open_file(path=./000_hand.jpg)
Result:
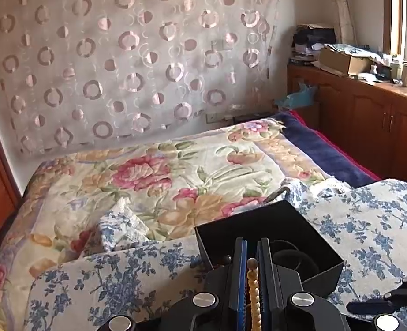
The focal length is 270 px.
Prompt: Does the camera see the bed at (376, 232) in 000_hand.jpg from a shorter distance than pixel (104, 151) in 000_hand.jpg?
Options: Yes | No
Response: Yes

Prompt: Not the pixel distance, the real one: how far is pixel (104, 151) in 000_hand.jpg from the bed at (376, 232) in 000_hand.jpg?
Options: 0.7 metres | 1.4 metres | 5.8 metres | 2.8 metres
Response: 1.4 metres

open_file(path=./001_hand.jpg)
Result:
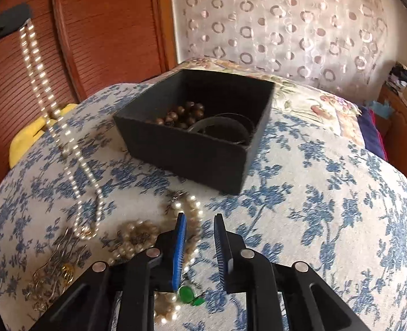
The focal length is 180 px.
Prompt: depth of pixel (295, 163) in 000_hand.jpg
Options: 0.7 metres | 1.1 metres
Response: 1.1 metres

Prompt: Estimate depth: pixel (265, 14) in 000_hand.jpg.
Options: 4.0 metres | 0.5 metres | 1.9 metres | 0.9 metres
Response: 1.9 metres

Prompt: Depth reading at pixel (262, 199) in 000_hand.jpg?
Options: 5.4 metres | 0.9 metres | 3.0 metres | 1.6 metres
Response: 0.9 metres

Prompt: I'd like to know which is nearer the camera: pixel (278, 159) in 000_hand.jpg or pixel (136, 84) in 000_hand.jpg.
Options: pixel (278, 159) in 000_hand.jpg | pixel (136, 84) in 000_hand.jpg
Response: pixel (278, 159) in 000_hand.jpg

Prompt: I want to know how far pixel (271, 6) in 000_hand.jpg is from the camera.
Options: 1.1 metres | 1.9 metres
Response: 1.9 metres

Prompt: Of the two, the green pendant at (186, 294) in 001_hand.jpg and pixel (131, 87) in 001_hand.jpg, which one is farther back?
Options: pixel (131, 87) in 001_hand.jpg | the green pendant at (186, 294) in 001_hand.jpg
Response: pixel (131, 87) in 001_hand.jpg

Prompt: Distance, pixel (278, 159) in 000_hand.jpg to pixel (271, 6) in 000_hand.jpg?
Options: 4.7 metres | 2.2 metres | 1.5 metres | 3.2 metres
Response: 1.5 metres

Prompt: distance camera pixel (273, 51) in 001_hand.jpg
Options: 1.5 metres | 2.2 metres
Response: 1.5 metres

